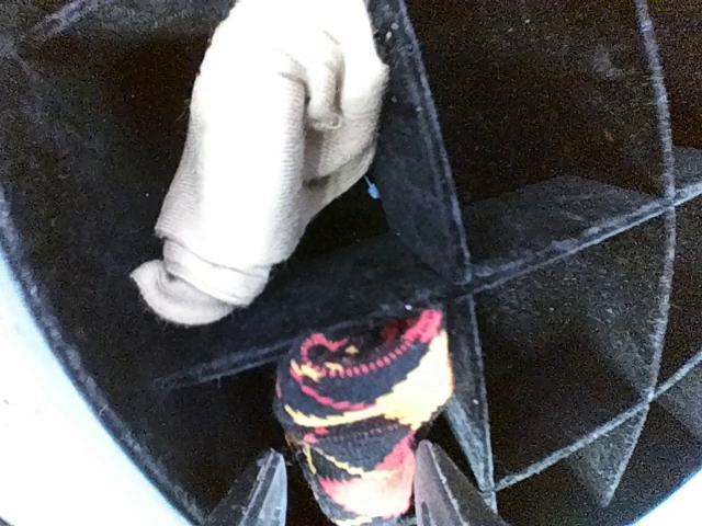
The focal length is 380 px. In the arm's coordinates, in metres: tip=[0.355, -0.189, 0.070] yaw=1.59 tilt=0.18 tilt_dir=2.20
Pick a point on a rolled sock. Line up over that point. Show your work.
Rolled sock: pixel (368, 400)
Going straight down, the gripper lands at: (349, 460)
Gap right in the picture ≈ 0.003 m
Gap up in the picture ≈ 0.027 m
Picture right, in the arm's axes = (cos(yaw), sin(yaw)) = (cos(1.59), sin(1.59)) = (-0.019, 1.000)
Picture up, in the arm's axes = (-sin(yaw), cos(yaw)) = (-1.000, -0.019)
Move = gap right × picture right + gap up × picture up = 0.003 × (-0.019, 1.000) + 0.027 × (-1.000, -0.019) = (-0.027, 0.002) m
New position = tip + move = (0.355, -0.189) + (-0.027, 0.002) = (0.328, -0.187) m
Distance to move = √((-0.027)² + 0.002²) = 0.027 m
Lined up to begin with (within 0.02 m)? 0.027 ≥ 0.02, so no
